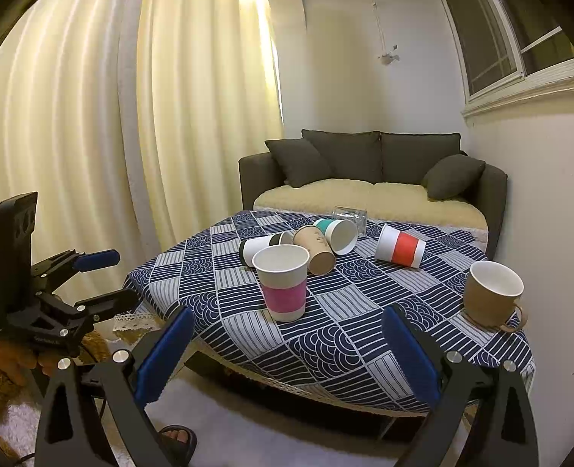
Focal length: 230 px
the red-banded cup at (x=400, y=245) or the teal cup at (x=336, y=235) farther away: The teal cup
closer: the patterned table at (x=365, y=334) or the point at (x=177, y=116): The patterned table at (x=365, y=334)
camera range to the pink-banded paper cup at (x=283, y=281): 0.273 m
larger camera distance the point at (x=377, y=362) or the point at (x=235, y=51): The point at (x=235, y=51)
depth diff the point at (x=242, y=386) - the point at (x=182, y=294): 0.206 m
camera-to-point at (x=153, y=206) distance: 0.937 m
